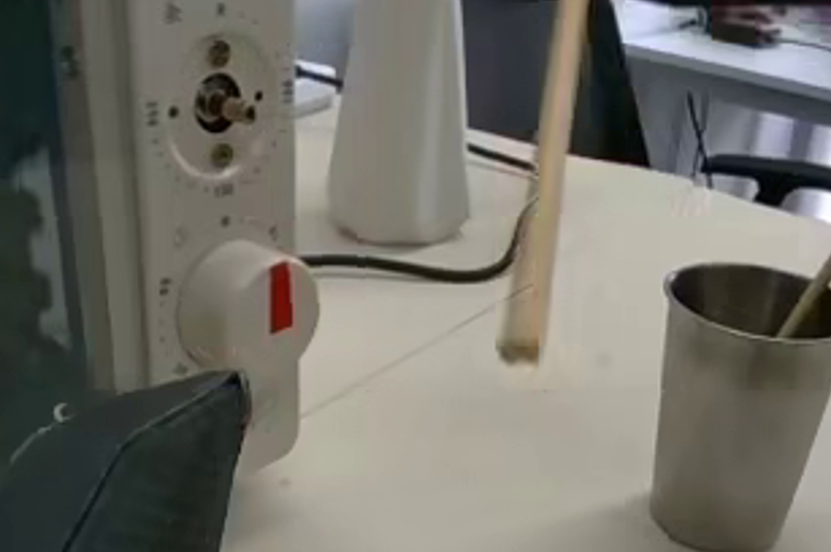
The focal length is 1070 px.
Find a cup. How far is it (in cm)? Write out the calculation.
Pixel: (751, 407)
Edge pixels: (659, 404), (821, 415)
Size in the image = √((821 - 659)² + (415 - 404)²) = 162 px
True size ≈ 5.3 cm
Distance from the camera = focal length · true size / size in the image = 1070 · 5.3 / 162 = 35.0 cm
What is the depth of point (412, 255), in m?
0.59
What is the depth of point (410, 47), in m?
0.56
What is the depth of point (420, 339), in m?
0.50
